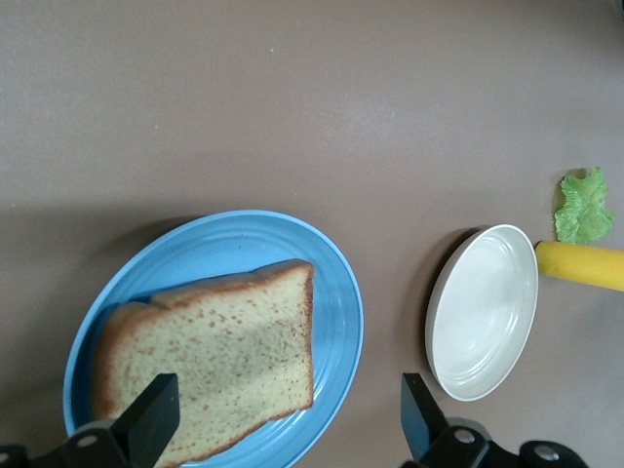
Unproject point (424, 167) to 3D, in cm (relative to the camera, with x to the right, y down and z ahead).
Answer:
(10.3, -6.7, 35.7)

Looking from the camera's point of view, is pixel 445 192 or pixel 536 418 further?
pixel 536 418

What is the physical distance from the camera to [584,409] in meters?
0.71

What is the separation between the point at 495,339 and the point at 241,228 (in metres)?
0.37

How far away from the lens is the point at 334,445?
0.34 meters

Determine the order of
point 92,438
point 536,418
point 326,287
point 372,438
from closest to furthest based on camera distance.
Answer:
point 92,438, point 326,287, point 372,438, point 536,418

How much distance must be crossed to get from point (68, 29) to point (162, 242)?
11.7 cm

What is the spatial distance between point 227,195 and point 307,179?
6.5 centimetres

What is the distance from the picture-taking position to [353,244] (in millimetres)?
320

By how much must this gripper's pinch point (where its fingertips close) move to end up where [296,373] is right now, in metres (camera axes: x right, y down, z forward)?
(-0.003, 0.035, 0.105)

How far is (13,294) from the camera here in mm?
193

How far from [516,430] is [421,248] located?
384 millimetres

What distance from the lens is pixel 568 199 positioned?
1.717ft

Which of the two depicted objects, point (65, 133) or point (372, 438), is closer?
point (65, 133)

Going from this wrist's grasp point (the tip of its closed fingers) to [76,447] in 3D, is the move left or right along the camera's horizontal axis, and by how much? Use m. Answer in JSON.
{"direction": "left", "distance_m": 0.054}

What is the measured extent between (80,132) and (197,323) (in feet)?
0.40

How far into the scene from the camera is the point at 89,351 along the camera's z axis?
200 mm

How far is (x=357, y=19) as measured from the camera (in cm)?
29.0

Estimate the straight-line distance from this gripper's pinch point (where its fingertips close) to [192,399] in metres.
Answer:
0.09

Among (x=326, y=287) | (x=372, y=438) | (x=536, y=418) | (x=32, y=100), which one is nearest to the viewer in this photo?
(x=32, y=100)

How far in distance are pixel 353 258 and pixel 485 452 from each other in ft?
0.75

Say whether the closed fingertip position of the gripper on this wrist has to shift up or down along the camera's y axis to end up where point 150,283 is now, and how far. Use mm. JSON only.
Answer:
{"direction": "up", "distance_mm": 36}

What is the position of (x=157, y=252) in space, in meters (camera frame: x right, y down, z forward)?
(-0.089, 0.008, 0.212)

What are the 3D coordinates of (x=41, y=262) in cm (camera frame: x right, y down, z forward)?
(-14.5, 1.3, 19.8)

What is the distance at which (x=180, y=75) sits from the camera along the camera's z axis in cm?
22.4

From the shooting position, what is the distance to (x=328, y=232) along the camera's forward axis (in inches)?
11.95

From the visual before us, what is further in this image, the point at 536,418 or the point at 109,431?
the point at 536,418
